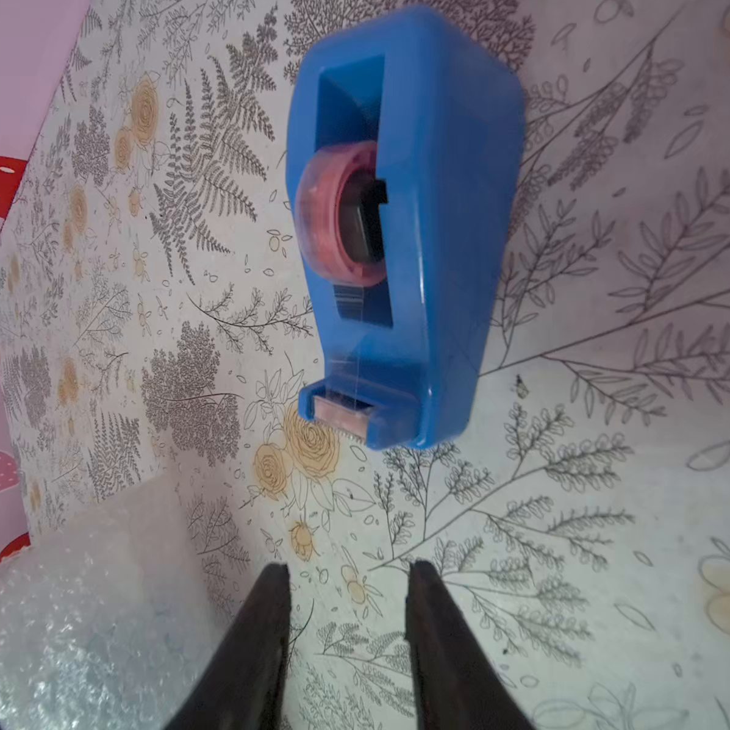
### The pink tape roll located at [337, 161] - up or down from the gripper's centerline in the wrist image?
up

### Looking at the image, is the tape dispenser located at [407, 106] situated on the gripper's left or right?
right

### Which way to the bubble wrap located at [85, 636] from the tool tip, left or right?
left

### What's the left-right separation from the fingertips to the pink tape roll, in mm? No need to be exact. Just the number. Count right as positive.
-3

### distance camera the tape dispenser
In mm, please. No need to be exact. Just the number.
99

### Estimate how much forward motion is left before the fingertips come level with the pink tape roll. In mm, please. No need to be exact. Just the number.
56

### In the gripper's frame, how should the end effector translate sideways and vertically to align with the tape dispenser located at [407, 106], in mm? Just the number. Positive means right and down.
[14, -94]

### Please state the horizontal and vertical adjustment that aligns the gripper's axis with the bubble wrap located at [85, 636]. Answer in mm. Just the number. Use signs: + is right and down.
[-124, 110]

